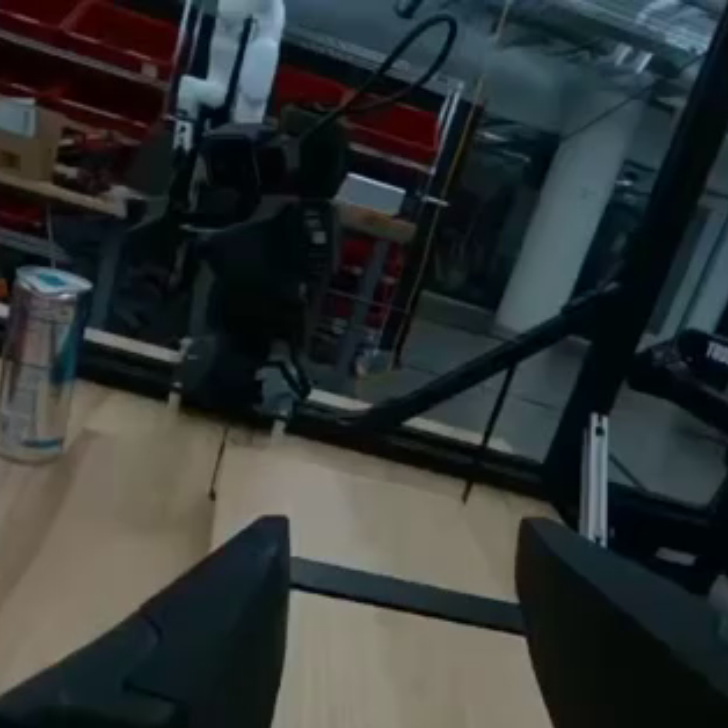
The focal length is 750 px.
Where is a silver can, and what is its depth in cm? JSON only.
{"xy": [49, 293], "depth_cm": 51.6}
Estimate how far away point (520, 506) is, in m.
0.78
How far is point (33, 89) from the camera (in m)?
3.28
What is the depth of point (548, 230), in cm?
485.7
